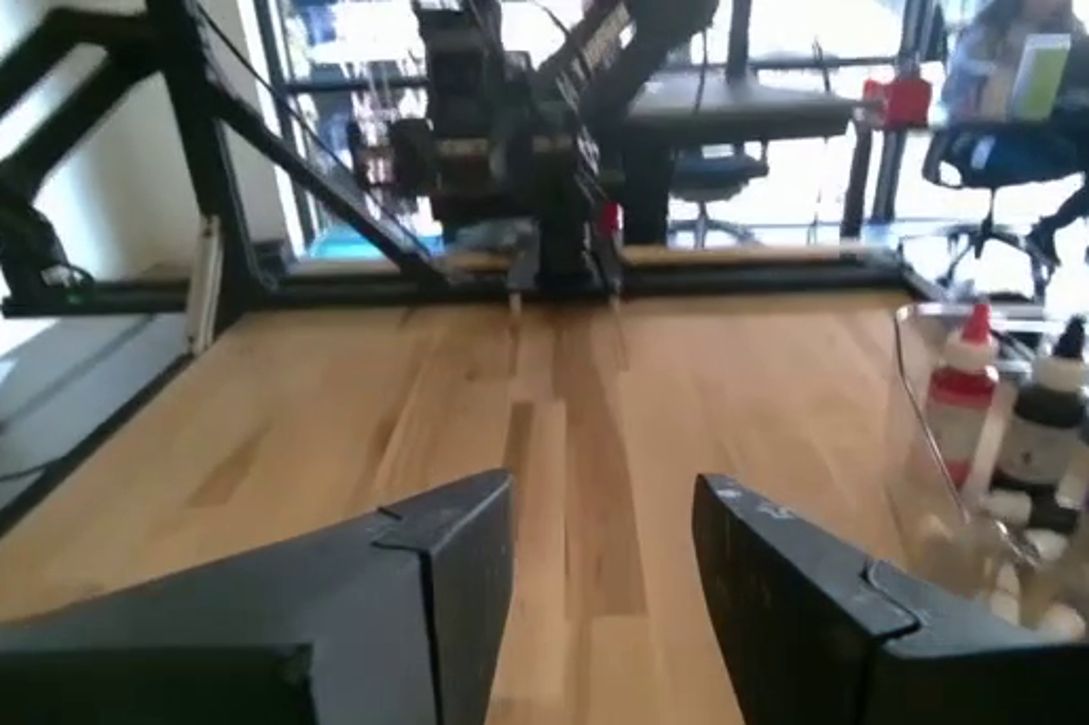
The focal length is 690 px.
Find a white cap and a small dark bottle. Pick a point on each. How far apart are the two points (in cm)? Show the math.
White cap: at (1058, 373), depth ≈ 36.7 cm
Small dark bottle: at (1039, 442), depth ≈ 38.0 cm
Difference across the image ≈ 3.9 cm
Depth difference = 38.0 - 36.7 = 1.3 cm
Total distance = sqrt(difference across the image^2 + depth difference^2) = sqrt(3.9^2 + 1.3^2) = 4.1 cm
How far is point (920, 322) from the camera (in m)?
0.420
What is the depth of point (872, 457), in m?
0.470
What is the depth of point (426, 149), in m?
0.537
